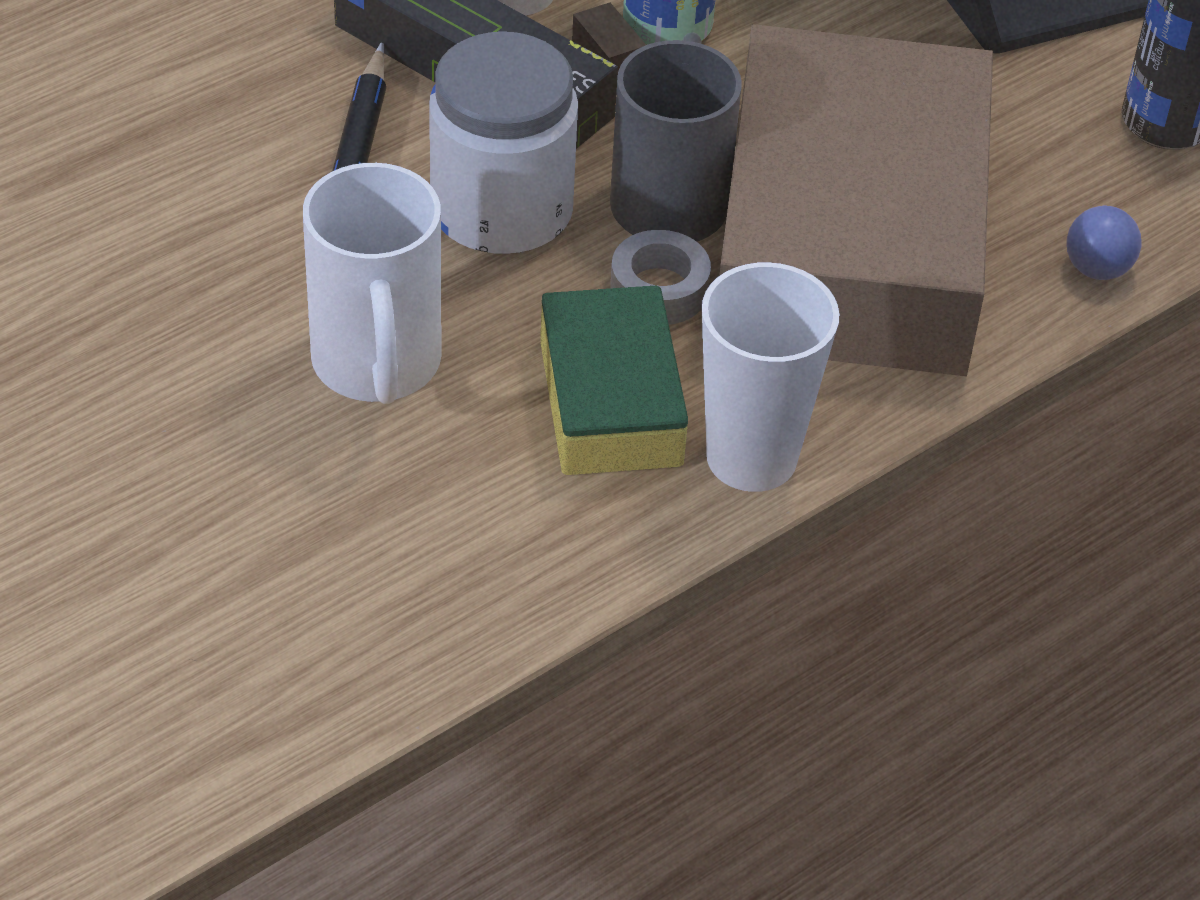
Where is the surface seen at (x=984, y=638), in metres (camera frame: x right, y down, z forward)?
(0.307, 0.150, 2.143)

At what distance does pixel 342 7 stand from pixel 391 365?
33.0cm

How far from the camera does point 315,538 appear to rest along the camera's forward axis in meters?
1.315

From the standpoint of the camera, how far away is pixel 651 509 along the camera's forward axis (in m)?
1.336

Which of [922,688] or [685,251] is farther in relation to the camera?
[922,688]

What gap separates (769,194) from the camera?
1398mm

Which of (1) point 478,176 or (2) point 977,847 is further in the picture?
(2) point 977,847

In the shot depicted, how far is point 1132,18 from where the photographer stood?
159.7 centimetres

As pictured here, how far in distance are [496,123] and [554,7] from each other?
0.233 m

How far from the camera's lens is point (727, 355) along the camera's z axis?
126.9 centimetres

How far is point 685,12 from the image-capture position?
154.0cm

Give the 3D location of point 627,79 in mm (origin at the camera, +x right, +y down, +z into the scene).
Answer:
(15, -197, 1430)

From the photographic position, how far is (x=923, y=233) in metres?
1.384

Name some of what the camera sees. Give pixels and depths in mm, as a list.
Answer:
- ball [1104,242]: 1427 mm
- jar [503,142]: 1387 mm

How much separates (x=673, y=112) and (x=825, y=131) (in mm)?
90

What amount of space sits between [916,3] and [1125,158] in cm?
17.0

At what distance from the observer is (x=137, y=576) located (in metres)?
1.295

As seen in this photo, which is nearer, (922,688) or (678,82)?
(678,82)
